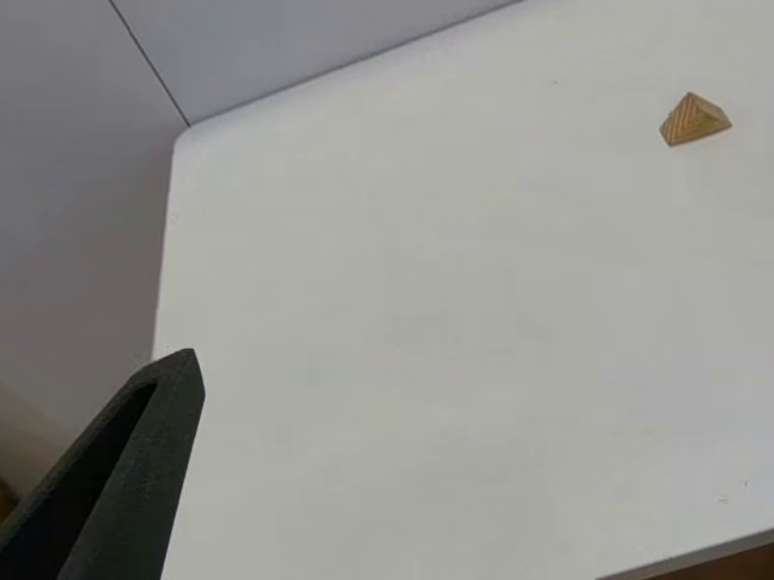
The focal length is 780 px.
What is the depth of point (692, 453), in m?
0.432
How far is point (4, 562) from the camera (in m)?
0.080
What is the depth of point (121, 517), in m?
0.087
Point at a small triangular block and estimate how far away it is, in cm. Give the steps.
Position in the image: (695, 119)
Edges: (661, 127), (717, 106)
Apparent size = √((717 − 661)² + (127 − 106)²) = 60 px
Real size ≈ 4.2 cm
Depth = focal length × real size / apparent size = 780 × 4.2 / 60 = 54.6 cm
